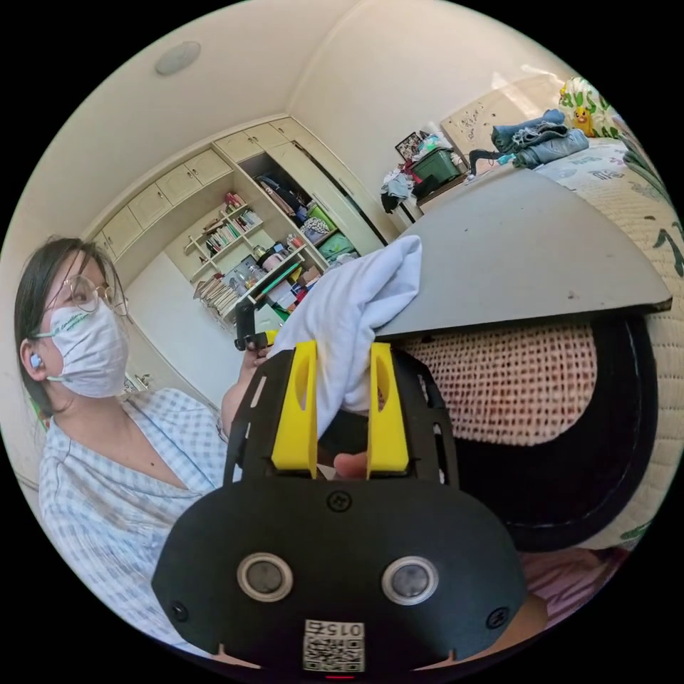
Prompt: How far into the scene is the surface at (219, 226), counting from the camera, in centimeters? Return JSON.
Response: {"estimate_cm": 211.0}

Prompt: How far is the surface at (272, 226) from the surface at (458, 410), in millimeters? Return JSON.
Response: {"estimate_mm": 2947}

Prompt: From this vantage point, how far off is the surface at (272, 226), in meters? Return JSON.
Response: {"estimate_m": 2.327}

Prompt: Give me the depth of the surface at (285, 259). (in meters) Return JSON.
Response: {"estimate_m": 2.117}

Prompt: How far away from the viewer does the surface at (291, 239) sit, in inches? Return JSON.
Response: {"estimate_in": 86.2}

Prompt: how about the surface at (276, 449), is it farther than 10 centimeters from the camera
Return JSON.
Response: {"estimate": false}

